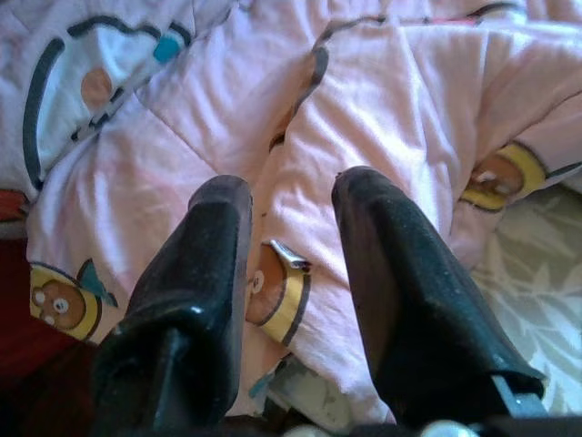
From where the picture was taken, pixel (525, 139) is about 0.250 meters away.
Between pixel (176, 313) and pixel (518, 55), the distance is 0.284 meters.
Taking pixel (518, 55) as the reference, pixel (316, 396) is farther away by 0.038 meters.
